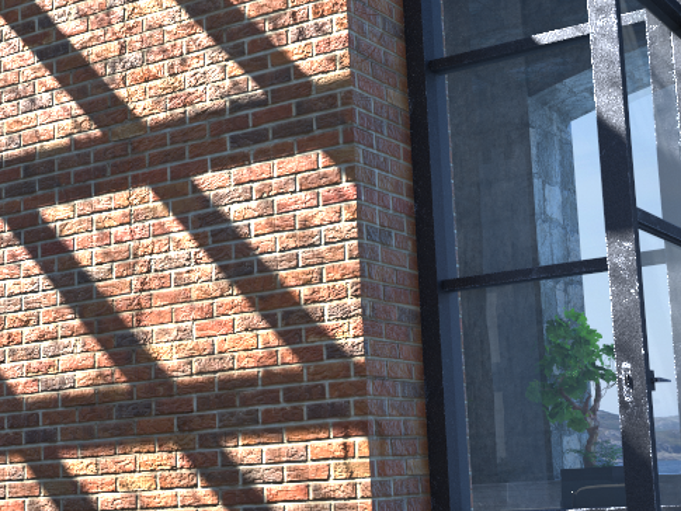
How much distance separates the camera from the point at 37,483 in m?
4.81

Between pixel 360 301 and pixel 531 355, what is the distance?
646 mm

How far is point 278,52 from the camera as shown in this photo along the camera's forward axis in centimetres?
444

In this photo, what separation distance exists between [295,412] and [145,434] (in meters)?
0.67

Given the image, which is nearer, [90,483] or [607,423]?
[607,423]

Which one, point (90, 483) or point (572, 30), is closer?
point (572, 30)

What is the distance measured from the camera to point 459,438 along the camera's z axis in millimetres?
4389

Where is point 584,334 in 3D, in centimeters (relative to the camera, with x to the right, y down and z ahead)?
(83, 27, 418)

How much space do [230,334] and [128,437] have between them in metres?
0.58

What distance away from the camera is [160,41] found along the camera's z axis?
475 cm

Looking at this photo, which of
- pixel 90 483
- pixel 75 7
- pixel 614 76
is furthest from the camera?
pixel 75 7

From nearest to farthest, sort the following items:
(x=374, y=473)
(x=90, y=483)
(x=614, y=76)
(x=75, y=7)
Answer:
(x=614, y=76)
(x=374, y=473)
(x=90, y=483)
(x=75, y=7)

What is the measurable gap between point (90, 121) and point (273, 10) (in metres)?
0.91

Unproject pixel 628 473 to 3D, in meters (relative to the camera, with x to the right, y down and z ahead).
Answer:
(0.75, 0.57, 3.18)

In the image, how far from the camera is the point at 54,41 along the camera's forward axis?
506 centimetres

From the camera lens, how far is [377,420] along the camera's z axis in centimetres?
410

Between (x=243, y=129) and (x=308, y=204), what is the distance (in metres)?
0.41

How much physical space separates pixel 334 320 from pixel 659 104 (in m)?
1.27

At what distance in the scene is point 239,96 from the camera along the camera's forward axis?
4.51 m

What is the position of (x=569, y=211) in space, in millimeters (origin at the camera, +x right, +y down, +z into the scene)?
(792, -153, 4272)

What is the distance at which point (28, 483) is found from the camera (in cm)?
484

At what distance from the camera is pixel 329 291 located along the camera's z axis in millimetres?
4197

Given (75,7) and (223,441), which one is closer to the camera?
(223,441)
